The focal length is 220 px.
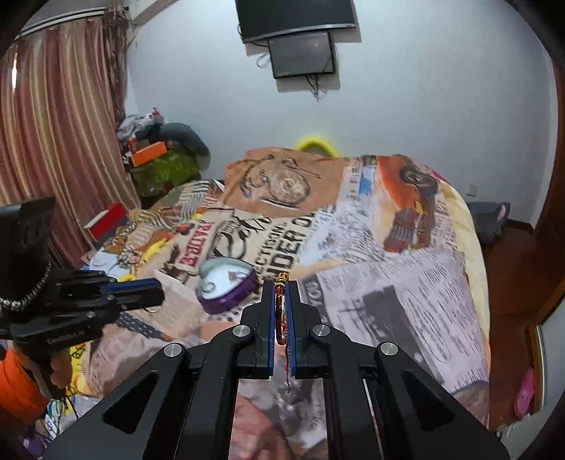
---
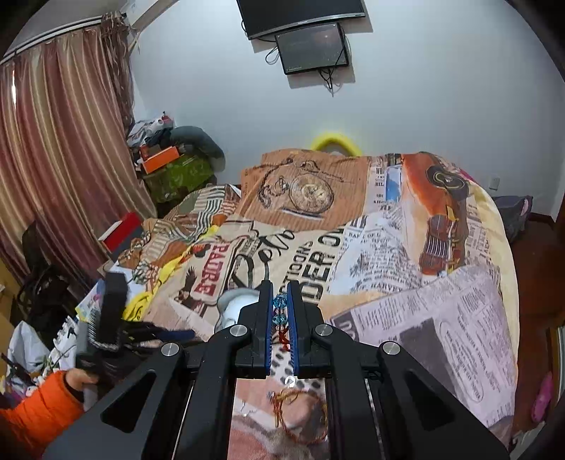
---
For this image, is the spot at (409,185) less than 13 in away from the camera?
no

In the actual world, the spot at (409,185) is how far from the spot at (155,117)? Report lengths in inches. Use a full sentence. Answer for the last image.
The Euclidean distance from the spot at (409,185) to the spot at (155,117) measures 83.2 in.

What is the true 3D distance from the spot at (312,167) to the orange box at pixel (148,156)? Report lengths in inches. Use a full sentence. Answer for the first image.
The direct distance between the spot at (312,167) and the orange box at pixel (148,156) works out to 50.1 in.

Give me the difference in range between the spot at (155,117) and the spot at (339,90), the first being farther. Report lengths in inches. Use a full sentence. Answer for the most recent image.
With the spot at (339,90) set to zero depth, the spot at (155,117) sits at 22.5 in.

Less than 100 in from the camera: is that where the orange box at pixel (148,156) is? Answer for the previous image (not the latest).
yes

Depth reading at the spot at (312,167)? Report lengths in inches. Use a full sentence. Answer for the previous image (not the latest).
The z-distance from the camera to the spot at (312,167) is 29.8 in.

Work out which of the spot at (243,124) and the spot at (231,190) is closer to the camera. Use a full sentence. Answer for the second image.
Of the spot at (231,190) and the spot at (243,124), the one nearer the lens is the spot at (231,190).

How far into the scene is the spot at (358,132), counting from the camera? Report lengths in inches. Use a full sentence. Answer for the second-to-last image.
The z-distance from the camera to the spot at (358,132) is 48.7 in.

